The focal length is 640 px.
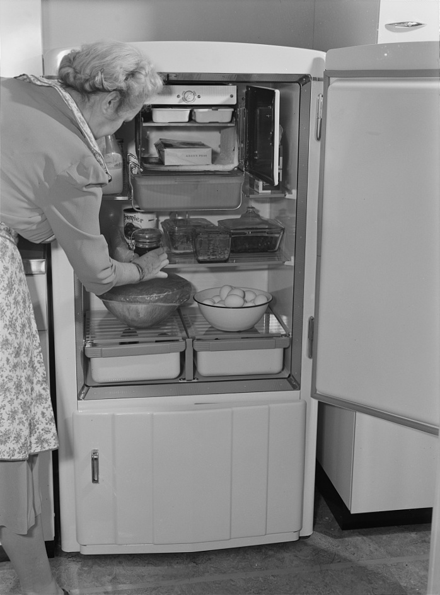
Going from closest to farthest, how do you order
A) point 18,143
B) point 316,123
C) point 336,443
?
point 18,143 → point 316,123 → point 336,443

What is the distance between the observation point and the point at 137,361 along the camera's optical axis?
1.91 meters

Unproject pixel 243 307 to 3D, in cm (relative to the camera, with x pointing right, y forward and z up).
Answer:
(7, 193, -3)

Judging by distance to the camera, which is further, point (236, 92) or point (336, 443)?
point (336, 443)

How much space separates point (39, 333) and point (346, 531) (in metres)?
1.20

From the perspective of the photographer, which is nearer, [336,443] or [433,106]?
[433,106]

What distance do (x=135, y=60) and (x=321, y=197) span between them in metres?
0.60

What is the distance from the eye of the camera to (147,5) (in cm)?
218

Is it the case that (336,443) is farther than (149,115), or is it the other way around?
(336,443)

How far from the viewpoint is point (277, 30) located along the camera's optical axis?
2.28m

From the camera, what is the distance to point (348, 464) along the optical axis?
6.72 ft

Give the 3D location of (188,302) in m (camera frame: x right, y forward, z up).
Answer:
(-0.11, 2.18, -0.02)

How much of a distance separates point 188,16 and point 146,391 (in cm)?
130

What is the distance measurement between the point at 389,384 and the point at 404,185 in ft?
1.70

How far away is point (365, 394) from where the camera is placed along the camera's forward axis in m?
1.73

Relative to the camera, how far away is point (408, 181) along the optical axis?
60.5 inches

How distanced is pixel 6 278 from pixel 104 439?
22.5 inches

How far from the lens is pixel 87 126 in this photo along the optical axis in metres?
1.55

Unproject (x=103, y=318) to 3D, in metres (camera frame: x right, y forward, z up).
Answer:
(-0.38, 2.06, -0.07)

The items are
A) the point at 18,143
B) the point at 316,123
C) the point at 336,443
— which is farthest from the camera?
the point at 336,443

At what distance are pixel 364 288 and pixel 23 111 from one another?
0.95m

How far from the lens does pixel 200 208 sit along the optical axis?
1842 millimetres

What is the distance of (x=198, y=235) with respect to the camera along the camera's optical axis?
1.88 metres
